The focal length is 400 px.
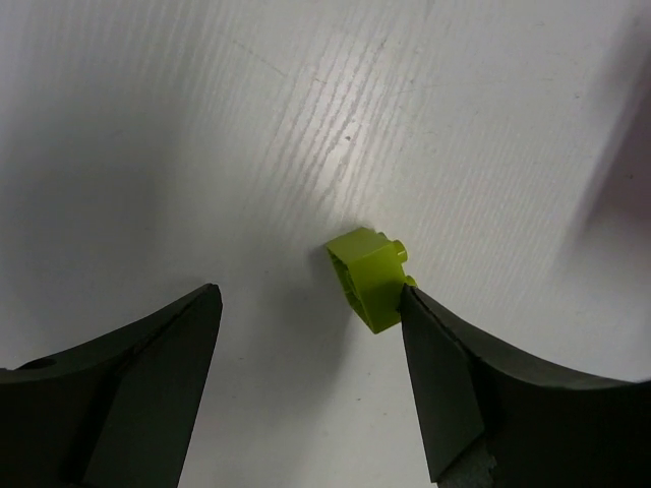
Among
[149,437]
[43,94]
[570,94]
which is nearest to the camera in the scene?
[149,437]

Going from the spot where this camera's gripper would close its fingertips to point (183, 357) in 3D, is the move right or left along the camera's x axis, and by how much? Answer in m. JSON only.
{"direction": "left", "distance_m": 0.034}

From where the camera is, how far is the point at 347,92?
0.16 m

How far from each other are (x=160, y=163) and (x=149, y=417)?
0.09 meters

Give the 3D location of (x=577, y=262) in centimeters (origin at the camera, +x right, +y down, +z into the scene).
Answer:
(12.9, 0.7, 20.2)

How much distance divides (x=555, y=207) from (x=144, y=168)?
184 mm

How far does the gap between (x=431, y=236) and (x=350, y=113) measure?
0.07 metres

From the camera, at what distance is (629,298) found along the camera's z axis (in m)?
0.22

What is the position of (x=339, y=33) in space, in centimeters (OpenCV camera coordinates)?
(0.5, -8.3, 15.1)

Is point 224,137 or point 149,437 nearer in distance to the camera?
point 149,437

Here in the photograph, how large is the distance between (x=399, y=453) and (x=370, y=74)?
18.4 centimetres

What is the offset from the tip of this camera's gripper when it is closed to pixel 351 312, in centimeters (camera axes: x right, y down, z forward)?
(1.8, 1.2, 3.1)

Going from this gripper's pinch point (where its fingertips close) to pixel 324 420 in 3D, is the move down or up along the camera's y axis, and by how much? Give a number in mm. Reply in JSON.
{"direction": "down", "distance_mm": 66}

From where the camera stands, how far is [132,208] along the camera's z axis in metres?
0.15

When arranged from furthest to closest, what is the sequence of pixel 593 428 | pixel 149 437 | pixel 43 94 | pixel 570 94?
pixel 570 94
pixel 43 94
pixel 149 437
pixel 593 428

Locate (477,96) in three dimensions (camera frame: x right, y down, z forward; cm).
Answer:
(6.5, -6.6, 16.9)

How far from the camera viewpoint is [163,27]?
0.451ft

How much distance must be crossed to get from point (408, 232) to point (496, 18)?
0.10 metres

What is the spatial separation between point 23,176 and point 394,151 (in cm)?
13.9

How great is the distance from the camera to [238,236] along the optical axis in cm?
16.1

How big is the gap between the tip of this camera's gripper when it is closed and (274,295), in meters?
0.03

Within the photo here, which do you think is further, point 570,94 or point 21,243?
point 570,94

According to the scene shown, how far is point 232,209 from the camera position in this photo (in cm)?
15.8

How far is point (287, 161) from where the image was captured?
0.519 feet

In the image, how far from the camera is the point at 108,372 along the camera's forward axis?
0.07 meters

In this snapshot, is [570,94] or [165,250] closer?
[165,250]

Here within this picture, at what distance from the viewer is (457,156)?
0.17 metres
